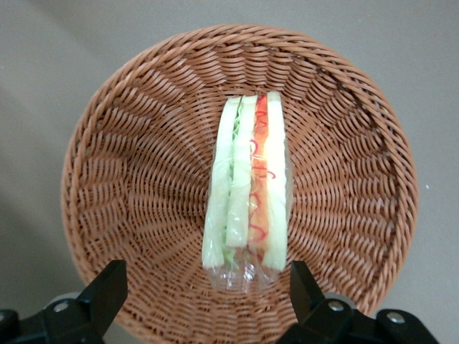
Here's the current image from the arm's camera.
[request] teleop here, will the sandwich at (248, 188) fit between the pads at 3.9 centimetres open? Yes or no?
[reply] No.
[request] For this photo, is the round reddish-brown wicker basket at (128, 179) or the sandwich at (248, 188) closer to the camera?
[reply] The sandwich.
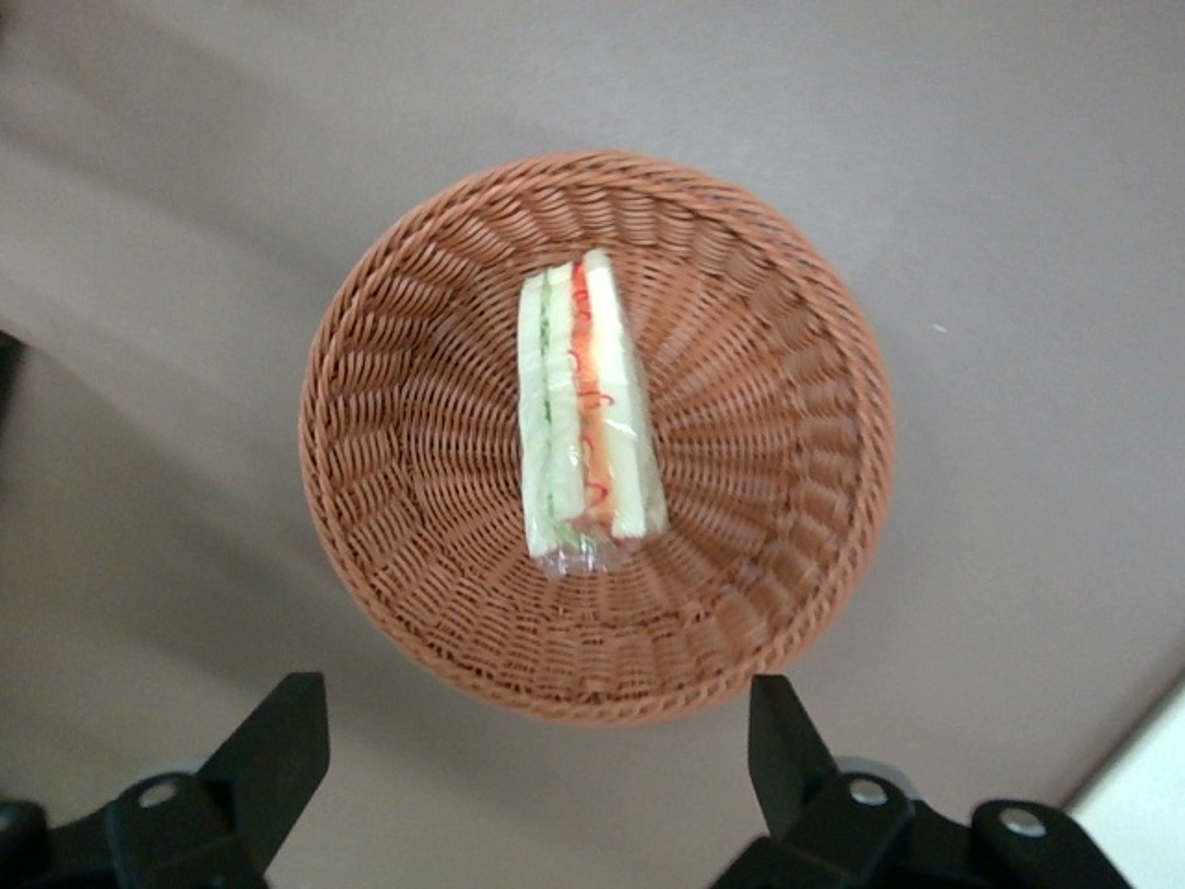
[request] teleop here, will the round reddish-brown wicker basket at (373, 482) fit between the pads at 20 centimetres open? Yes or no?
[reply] No.
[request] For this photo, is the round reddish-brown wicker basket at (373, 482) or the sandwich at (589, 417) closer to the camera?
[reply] The sandwich.
